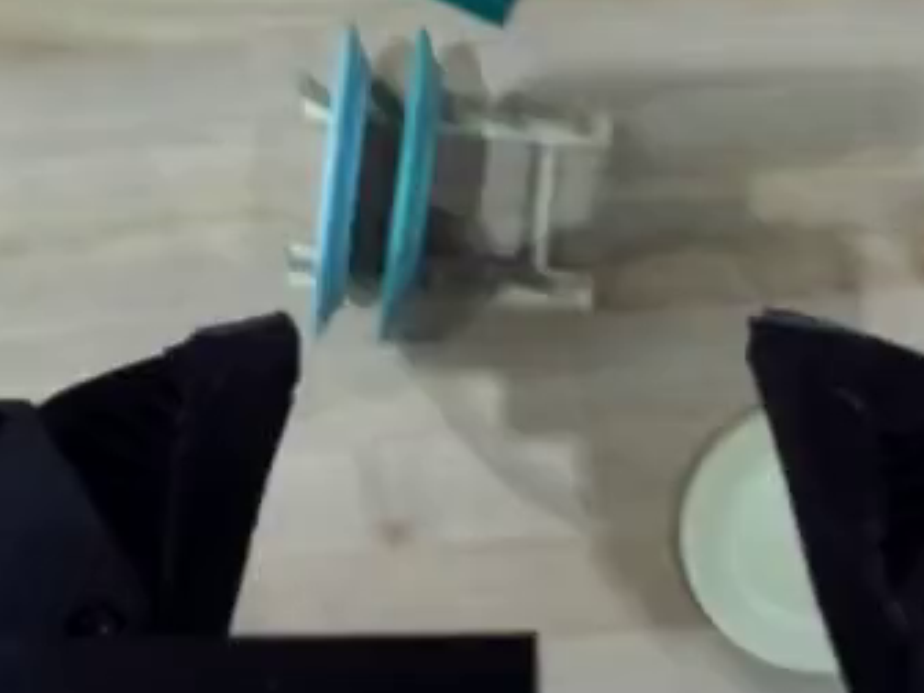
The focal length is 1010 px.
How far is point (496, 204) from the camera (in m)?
0.426
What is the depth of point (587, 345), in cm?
42.7
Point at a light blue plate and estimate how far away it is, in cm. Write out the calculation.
Pixel: (347, 114)
Endpoints: (324, 332), (356, 34)
Size in pixels = √((356 − 324)² + (332 − 34)²) = 300 px
Real size ≈ 10.0 cm
Distance from the camera = focal length × real size / size in pixels = 1010 × 10.0 / 300 = 33.7 cm
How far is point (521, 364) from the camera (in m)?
0.428
